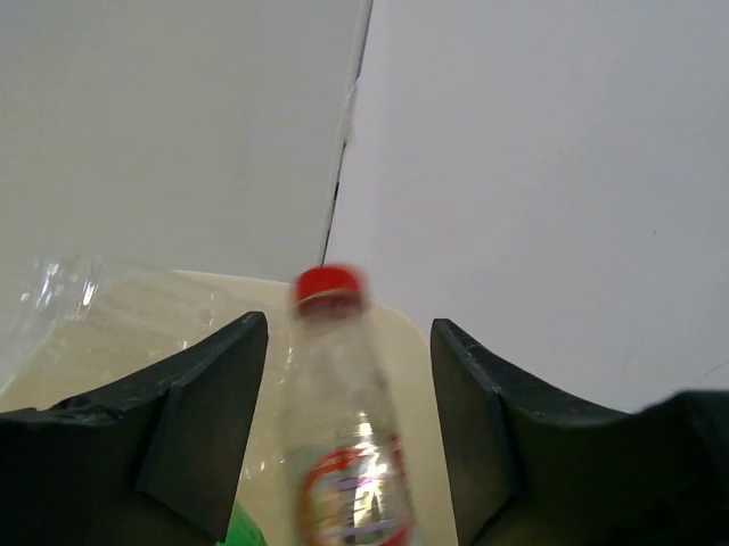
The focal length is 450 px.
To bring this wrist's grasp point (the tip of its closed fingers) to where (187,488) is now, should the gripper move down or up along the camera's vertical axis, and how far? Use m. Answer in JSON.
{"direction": "down", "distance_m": 0.025}

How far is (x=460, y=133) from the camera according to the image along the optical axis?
19.83 inches

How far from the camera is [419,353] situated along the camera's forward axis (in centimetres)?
27.5

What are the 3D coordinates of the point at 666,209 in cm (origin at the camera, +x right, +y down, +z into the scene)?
(27.7, -6.2, 40.5)

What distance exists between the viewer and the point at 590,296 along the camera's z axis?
0.472 meters

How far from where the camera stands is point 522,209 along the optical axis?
488 millimetres

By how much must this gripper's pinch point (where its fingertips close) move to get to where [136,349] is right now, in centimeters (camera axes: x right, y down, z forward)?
(-13.7, 2.9, 13.0)

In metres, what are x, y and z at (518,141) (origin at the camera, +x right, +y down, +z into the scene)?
(0.162, -0.143, 0.468)

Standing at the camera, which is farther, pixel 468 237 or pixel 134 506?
pixel 468 237

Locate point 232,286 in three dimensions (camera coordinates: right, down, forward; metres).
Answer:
(-0.085, 0.006, 0.289)

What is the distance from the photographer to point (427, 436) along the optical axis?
0.806 feet

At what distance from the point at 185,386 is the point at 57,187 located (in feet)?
1.169

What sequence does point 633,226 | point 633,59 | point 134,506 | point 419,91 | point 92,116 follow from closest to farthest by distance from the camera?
point 134,506 → point 92,116 → point 633,59 → point 633,226 → point 419,91

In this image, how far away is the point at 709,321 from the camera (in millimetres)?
411

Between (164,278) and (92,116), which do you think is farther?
(92,116)

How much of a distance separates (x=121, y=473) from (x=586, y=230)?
47.5 cm

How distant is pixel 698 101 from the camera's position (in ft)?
1.205

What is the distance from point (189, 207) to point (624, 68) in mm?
435

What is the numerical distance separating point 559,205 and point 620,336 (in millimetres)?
151

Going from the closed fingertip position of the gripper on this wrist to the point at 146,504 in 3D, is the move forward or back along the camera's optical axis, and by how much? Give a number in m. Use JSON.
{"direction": "back", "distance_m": 0.077}

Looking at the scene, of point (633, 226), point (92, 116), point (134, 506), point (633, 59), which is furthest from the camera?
point (633, 226)

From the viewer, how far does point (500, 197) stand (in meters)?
0.499

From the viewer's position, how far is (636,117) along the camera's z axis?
0.398 metres

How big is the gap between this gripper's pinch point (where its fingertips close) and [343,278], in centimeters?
9.7

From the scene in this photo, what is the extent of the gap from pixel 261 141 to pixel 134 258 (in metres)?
0.184

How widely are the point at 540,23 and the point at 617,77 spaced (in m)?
0.090
